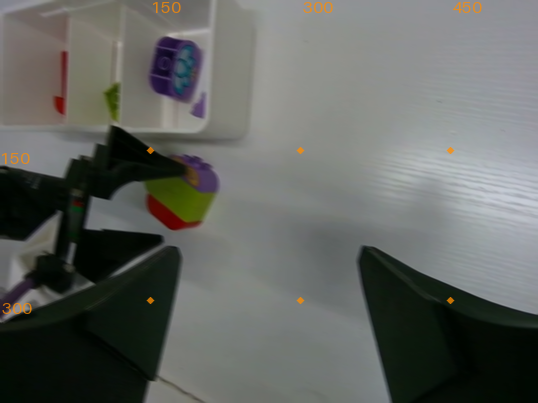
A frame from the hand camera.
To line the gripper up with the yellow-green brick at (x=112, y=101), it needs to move 20.1 cm left.
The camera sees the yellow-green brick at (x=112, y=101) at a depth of 41.6 cm.
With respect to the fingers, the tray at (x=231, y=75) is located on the left.
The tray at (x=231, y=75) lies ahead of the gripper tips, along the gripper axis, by 21.5 cm.
